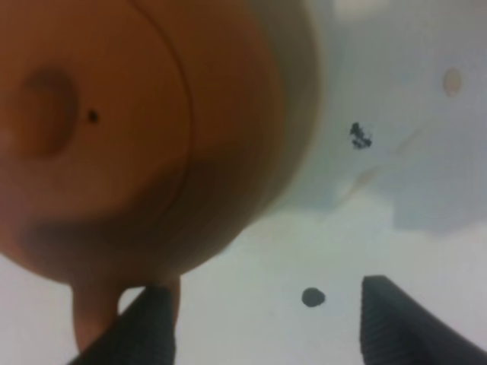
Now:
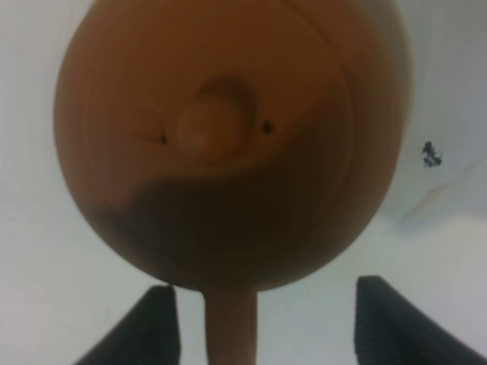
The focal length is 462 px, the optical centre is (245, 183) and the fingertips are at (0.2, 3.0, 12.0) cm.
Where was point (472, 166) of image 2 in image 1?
[405, 145]
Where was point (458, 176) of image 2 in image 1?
[390, 156]
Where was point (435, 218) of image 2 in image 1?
[370, 202]
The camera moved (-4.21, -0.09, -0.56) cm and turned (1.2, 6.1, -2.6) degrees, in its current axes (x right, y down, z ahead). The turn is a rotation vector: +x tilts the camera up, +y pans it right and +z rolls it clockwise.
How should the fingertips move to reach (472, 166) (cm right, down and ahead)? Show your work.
In image 1: (405, 145)
Lens distortion: small
Corrected for the turn = (405, 145) rotated by (-1.2, -6.1, 2.6) degrees = (353, 162)
Parallax in x = 353 - 472 = -119 px
Pixels from centre = 353 - 245 = 108 px
Depth = (focal length * move right - pixels from centre * move ahead) / parallax = (462 * (-4.21) - 108 * (-0.56)) / (-119) = (-1945.02 - (-60.48)) / (-119) = -1884.54 / (-119) = 15.8 cm
Right of the camera = (x - centre x) * depth / focal length = (472 - 245) * 15.8 / 462 = 7.8 cm
Down from the camera = (y - centre y) * depth / focal length = (166 - 183) * 15.8 / 462 = -0.6 cm
From the fingertips = (right, down, depth) - fingertips = (7.8, -0.6, 15.8) - (0.2, 3.0, 12.0) = (7.6, -3.6, 3.8) cm
Between the fingers? no
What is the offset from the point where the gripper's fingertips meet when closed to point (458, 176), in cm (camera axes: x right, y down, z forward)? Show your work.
In image 1: (390, 156)
Lens distortion: small
Corrected for the turn = (390, 156) rotated by (-1.2, -6.1, 2.6) degrees = (338, 172)
Parallax in x = 338 - 458 = -120 px
Pixels from centre = 338 - 245 = 93 px
Depth = (focal length * move right - pixels from centre * move ahead) / parallax = (462 * (-4.21) - 93 * (-0.56)) / (-120) = (-1945.02 - (-52.08)) / (-120) = -1892.94 / (-120) = 15.8 cm
Right of the camera = (x - centre x) * depth / focal length = (458 - 245) * 15.8 / 462 = 7.3 cm
Down from the camera = (y - centre y) * depth / focal length = (176 - 183) * 15.8 / 462 = -0.2 cm
From the fingertips = (right, down, depth) - fingertips = (7.3, -0.2, 15.8) - (0.2, 3.0, 12.0) = (7.1, -3.2, 3.8) cm
Between the fingers? no
